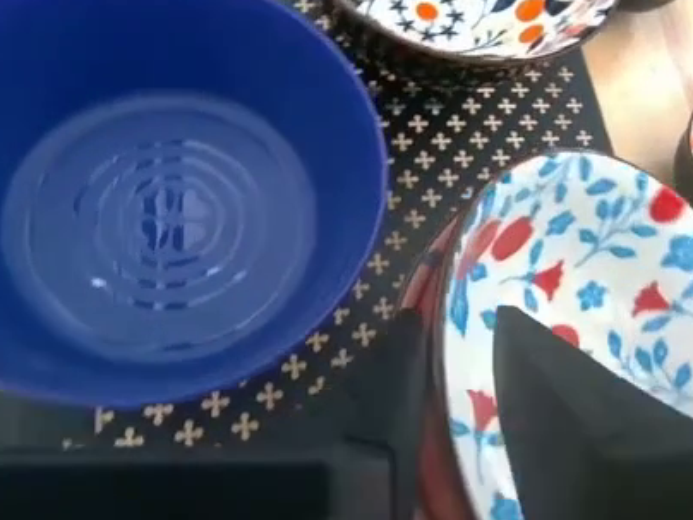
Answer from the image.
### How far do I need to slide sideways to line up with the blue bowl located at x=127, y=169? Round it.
left by 10 centimeters

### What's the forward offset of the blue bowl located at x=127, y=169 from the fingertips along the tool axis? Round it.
7 centimeters

